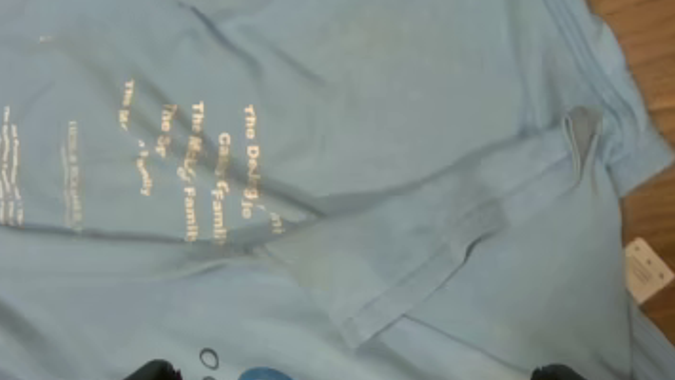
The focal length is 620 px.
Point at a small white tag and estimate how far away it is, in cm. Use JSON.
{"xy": [649, 274], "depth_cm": 31.4}
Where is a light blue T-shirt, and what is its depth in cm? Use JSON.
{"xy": [259, 170], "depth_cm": 38.9}
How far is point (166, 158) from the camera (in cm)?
41.1
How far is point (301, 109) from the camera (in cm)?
38.0
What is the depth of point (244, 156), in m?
0.39
